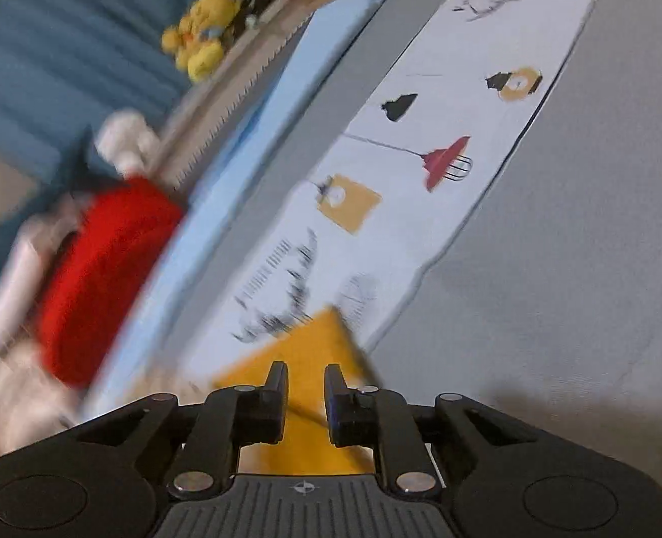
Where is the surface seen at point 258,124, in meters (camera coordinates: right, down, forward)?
(-0.160, -0.329, 0.807)

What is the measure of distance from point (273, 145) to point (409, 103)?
0.326 m

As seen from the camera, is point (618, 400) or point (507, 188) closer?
point (618, 400)

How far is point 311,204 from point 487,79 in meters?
0.287

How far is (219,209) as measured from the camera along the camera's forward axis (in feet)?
2.379

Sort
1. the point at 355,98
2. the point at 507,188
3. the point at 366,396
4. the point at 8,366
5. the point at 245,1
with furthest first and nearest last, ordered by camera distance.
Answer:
the point at 245,1
the point at 8,366
the point at 355,98
the point at 507,188
the point at 366,396

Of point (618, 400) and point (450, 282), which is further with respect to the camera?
point (450, 282)

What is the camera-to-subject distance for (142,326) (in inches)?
29.41

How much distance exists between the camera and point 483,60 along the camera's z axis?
1.296 ft

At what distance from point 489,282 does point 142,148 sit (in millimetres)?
1241

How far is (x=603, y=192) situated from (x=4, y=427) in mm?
1433

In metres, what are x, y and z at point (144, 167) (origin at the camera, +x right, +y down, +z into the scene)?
(-0.624, -0.348, 1.140)

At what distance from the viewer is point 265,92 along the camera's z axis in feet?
3.029

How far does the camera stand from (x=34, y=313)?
0.796 m

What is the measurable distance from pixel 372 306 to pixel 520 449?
0.947 feet

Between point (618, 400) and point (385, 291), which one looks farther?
point (385, 291)

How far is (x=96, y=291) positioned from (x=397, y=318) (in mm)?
728

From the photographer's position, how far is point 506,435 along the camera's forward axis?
0.072 meters

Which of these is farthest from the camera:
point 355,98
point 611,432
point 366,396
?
point 355,98

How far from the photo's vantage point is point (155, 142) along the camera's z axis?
1.160 metres

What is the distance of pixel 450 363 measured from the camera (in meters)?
0.267

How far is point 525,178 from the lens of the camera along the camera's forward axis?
29.0cm

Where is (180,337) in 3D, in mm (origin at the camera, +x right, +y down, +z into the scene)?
(-269, 122, 635)
